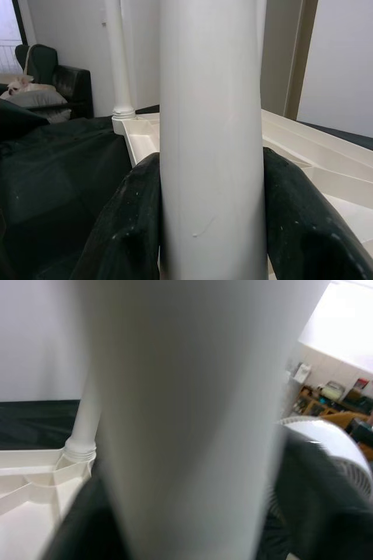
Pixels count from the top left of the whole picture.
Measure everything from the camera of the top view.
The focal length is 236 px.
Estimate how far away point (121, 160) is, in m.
0.385
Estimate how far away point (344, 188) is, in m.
0.274
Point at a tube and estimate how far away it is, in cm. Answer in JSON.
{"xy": [212, 141], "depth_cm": 6.8}
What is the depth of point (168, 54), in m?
0.075
